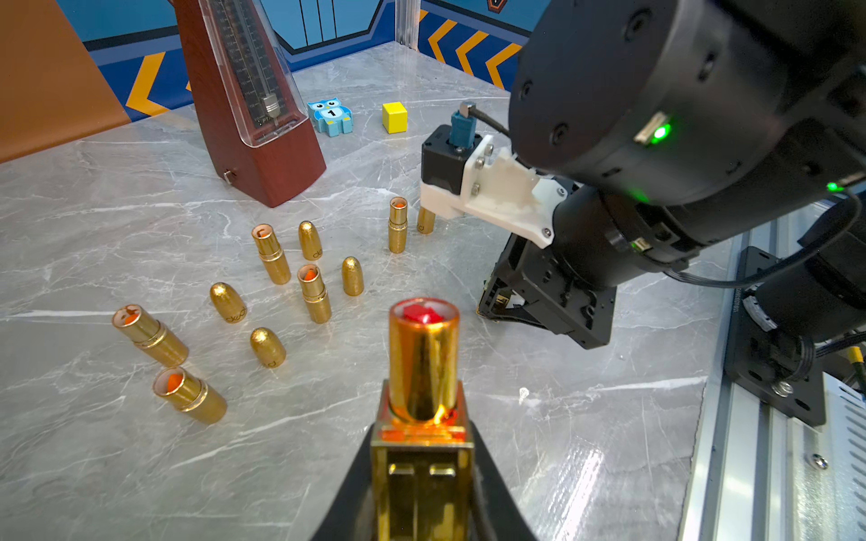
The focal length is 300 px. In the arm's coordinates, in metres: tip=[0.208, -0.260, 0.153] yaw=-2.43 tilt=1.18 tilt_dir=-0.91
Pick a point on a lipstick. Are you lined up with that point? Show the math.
Lipstick: pixel (424, 365)
Going straight down, the gripper lands at: (424, 435)
Offset right in the picture: about -0.004 m
Offset up in the picture: about 0.003 m
Picture right, in the arm's axes = (cos(yaw), sin(yaw)) = (cos(-2.43), sin(-2.43)) = (-0.757, -0.653)
Picture up, in the arm's axes = (-sin(yaw), cos(yaw)) = (0.653, -0.757)
Move = offset right * picture right + offset up * picture up = -0.004 * (-0.757, -0.653) + 0.003 * (0.653, -0.757) = (0.005, 0.000) m
Target = tip + move = (0.208, -0.260) + (0.005, 0.000) = (0.213, -0.260) m
Distance to move = sqrt(0.005^2 + 0.000^2) = 0.005 m
Lined up (within 0.02 m)? 0.005 < 0.02, so yes
